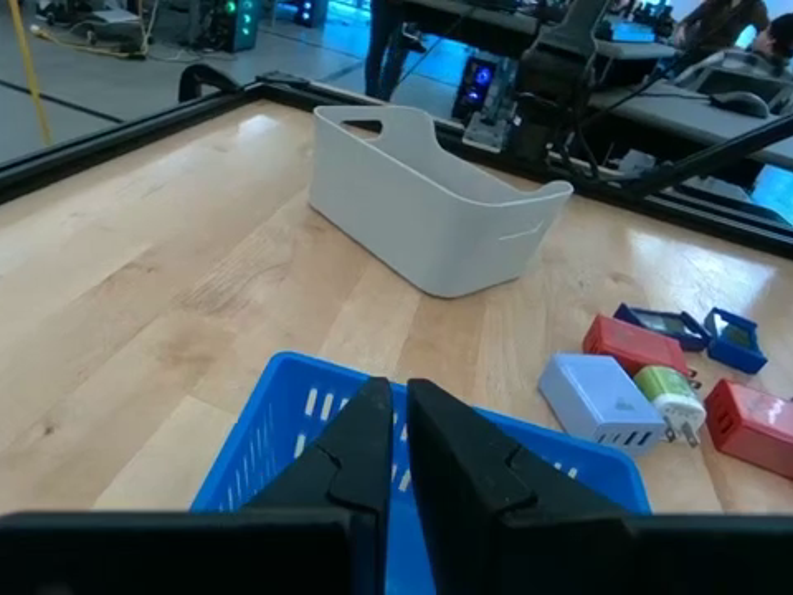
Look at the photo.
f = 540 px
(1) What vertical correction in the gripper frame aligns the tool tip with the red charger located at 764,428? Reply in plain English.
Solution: The up/down offset of the red charger located at 764,428 from the tool axis, in the gripper's own frame, is 0.122 m down.
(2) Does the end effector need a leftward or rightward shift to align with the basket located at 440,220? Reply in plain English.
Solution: For alignment with the basket located at 440,220, the direction of travel is right.
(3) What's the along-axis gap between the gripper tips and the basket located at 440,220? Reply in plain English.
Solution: Depth-wise, along the approach, the basket located at 440,220 lies in front of the fingers by 0.275 m.
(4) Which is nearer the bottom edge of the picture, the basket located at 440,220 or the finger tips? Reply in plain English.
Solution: The finger tips are nearer the bottom of the picture than the basket located at 440,220.
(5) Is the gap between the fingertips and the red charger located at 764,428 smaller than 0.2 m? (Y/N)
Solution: N
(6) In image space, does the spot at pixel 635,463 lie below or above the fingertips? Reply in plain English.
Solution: In the image, the spot at pixel 635,463 is below the fingertips.
